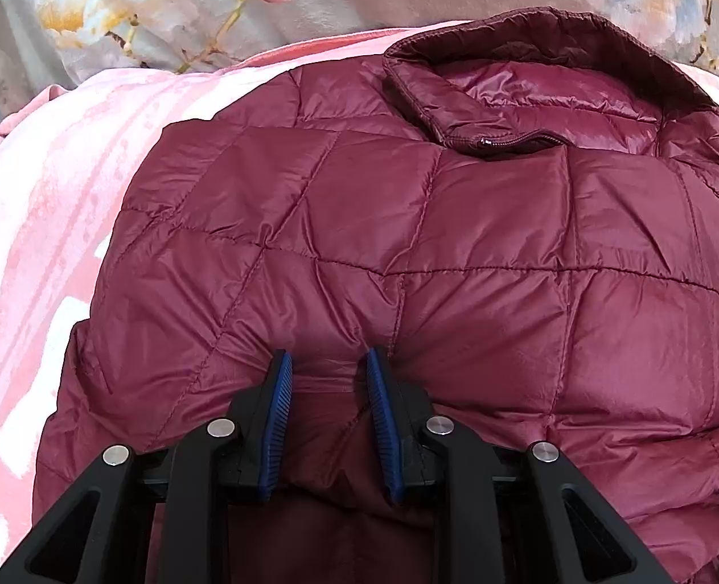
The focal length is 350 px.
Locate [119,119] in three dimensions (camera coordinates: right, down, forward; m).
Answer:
(-0.231, -0.166, 0.253)

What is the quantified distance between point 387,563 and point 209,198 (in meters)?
0.167

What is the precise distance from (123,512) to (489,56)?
0.299 m

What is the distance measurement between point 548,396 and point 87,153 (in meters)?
0.367

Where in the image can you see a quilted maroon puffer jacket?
(471, 256)

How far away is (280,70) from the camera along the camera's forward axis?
11.33 inches

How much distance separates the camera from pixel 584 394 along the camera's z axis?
0.087 metres

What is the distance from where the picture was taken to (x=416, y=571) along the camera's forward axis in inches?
3.15

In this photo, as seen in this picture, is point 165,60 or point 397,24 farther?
point 165,60

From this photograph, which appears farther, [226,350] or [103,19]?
[103,19]

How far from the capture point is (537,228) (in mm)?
117

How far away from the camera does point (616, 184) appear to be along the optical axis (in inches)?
4.42

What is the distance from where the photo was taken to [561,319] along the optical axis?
0.328ft

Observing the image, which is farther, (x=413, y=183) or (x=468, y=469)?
(x=413, y=183)

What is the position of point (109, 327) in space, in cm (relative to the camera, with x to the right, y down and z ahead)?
(-11.0, 1.7, 12.7)

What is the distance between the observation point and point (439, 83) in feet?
0.593

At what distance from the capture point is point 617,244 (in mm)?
104

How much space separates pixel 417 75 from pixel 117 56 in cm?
42.8
